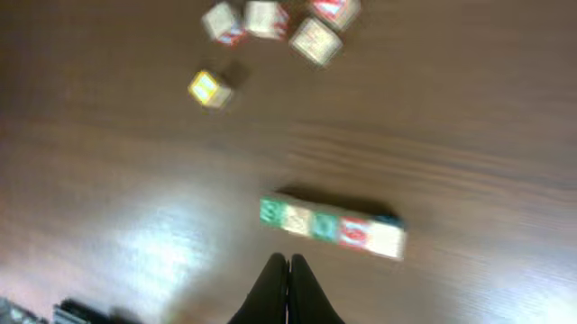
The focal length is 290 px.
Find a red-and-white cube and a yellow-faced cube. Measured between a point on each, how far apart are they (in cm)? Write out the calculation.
Red-and-white cube: at (221, 21), depth ≈ 33.2 cm
Yellow-faced cube: at (209, 90), depth ≈ 34.4 cm
Offset across the image ≈ 7.8 cm
Depth offset = 34.4 - 33.2 = 1.2 cm
Total distance = sqrt(offset across the image^2 + depth offset^2) = sqrt(7.8^2 + 1.2^2) = 7.9 cm
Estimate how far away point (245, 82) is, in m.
0.36
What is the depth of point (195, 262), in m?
0.41
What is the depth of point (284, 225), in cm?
32.1
